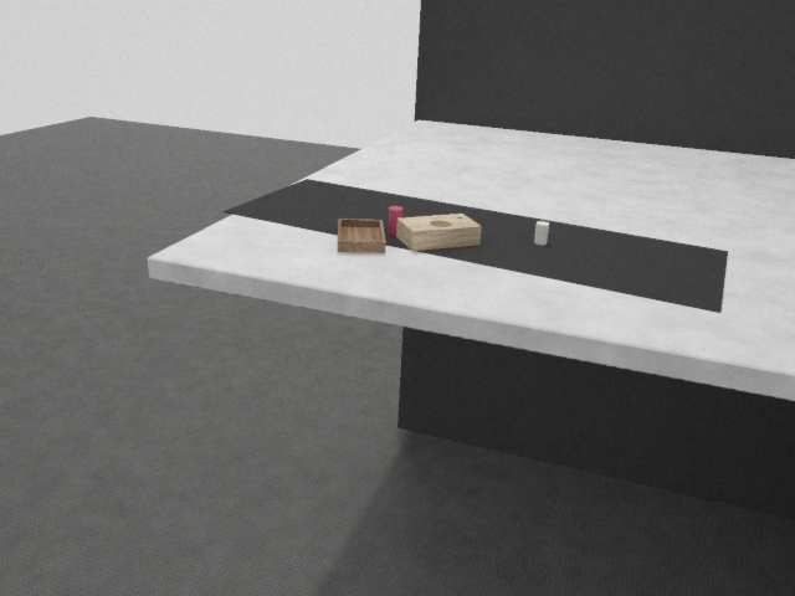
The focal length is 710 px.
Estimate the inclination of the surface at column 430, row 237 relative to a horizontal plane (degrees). ~90°
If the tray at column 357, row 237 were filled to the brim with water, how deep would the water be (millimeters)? ~10 mm
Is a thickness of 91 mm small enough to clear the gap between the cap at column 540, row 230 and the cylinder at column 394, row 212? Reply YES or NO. YES
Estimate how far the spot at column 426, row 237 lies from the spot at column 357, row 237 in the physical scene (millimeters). ~91 mm
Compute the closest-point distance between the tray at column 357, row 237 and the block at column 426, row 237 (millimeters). ~18 mm
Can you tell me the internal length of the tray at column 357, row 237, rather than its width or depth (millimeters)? ~83 mm
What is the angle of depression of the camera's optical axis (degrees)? ~24°
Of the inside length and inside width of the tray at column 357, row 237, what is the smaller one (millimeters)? ~51 mm
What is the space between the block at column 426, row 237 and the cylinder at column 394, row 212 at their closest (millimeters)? ~6 mm
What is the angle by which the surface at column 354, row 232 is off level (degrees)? ~1°
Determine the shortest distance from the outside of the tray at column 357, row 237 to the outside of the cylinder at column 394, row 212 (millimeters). ~7 mm
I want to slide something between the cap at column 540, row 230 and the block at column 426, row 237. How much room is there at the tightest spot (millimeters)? ~75 mm
